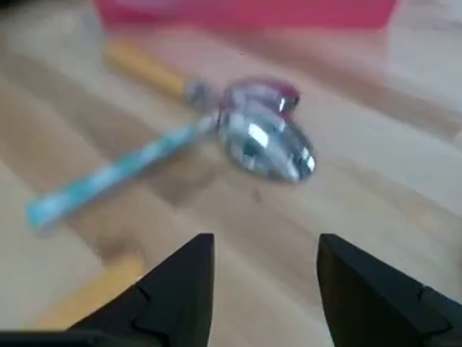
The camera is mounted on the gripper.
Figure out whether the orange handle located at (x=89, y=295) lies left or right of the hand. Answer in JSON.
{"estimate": "left"}
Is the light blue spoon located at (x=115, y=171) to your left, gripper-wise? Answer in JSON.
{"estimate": true}
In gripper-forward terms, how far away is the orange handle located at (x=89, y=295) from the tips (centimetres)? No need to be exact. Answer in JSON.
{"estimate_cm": 5}
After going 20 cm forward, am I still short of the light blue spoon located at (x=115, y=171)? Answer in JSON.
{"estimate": false}
